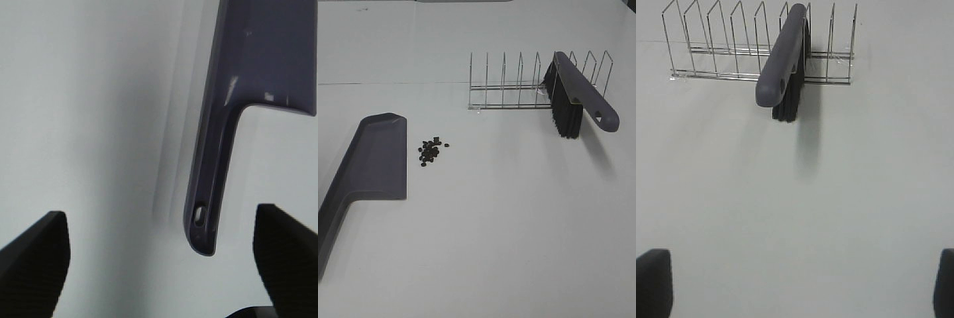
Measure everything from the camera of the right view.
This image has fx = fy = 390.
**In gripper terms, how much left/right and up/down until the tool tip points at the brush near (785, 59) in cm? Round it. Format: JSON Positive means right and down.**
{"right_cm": -1, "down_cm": -3}

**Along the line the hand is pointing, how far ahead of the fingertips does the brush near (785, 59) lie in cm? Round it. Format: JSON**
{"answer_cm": 38}

